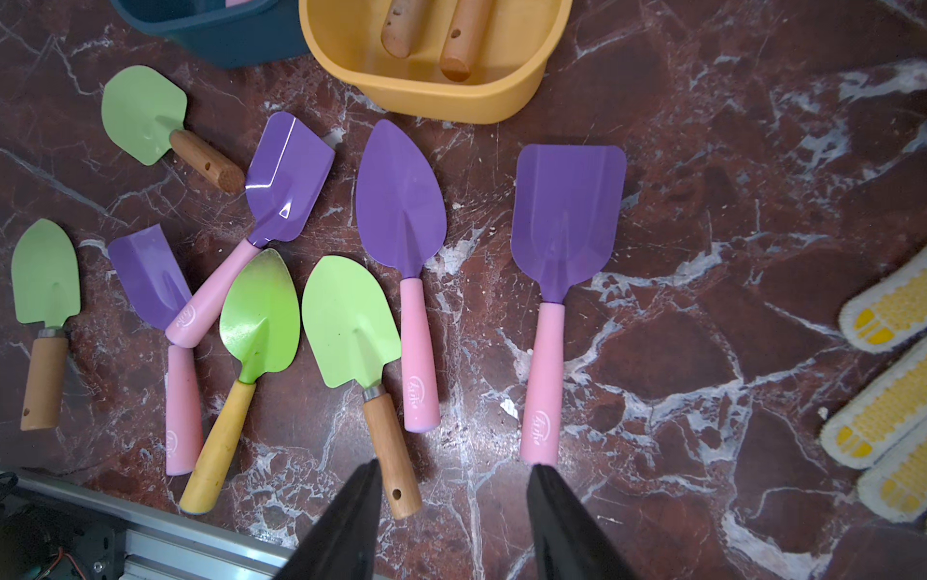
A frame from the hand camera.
Getting the square purple shovel seen at (561, 221) to the wood-handled shovel seen at (351, 321) means moving it which way on screen, right or left?
A) left B) right
A)

Starting at the square purple shovel seen at (561, 221) in the picture, would you move down or up to reach the wood-handled shovel seen at (351, 321)?
A) down B) up
A)

